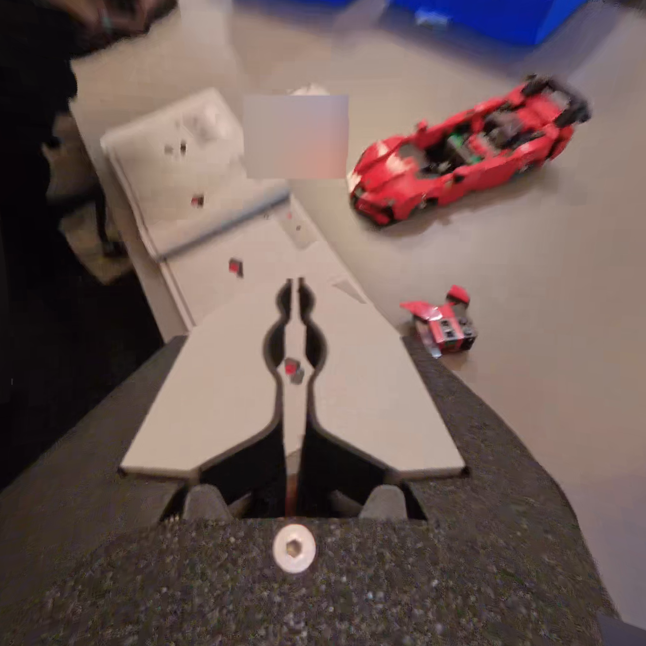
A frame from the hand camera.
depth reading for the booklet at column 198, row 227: 10.9 inches.
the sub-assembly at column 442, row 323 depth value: 9.2 inches.
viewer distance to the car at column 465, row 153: 11.3 inches.
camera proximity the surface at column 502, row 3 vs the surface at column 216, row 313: The surface at column 216, row 313.
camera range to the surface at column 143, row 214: 11.4 inches.
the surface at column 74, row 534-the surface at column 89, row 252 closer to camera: The surface at column 74, row 534.
